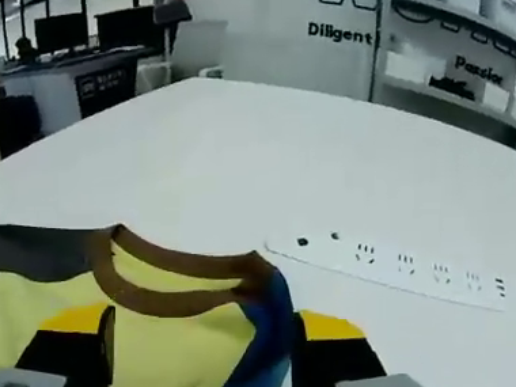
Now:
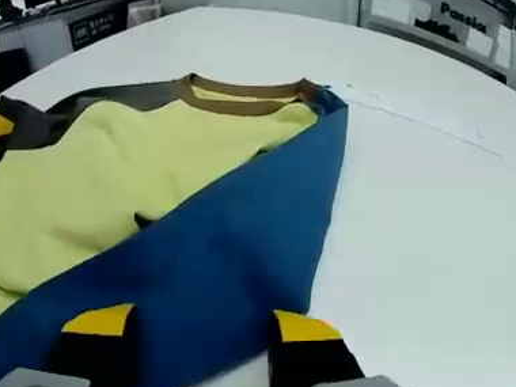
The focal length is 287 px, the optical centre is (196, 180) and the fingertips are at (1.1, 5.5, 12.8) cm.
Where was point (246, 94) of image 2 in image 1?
[178, 262]
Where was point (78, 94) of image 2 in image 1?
out of view
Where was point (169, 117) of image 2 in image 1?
[70, 303]
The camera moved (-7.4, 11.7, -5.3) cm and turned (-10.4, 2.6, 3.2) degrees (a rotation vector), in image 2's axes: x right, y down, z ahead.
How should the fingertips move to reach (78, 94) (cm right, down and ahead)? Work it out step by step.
In image 1: out of view, so can't triangulate
Depth by eye: about 28.0 cm
Right of the camera: about -12.8 cm
Down from the camera: about -9.3 cm
From the fingertips = (right, down, depth) - fingertips = (-12.8, -9.3, 28.0) - (1.1, 5.5, 12.8) = (-13.9, -14.8, 15.2) cm
Between the fingers? no
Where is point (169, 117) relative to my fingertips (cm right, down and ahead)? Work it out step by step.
In image 1: (70, 303)
Lens distortion: too large to triangulate
Depth by eye: about 25.0 cm
Right of the camera: about -2.5 cm
Down from the camera: about -5.6 cm
From the fingertips = (right, down, depth) - fingertips = (-2.5, -5.6, 25.0) - (1.1, 5.5, 12.8) = (-3.6, -11.1, 12.2) cm
Between the fingers? no
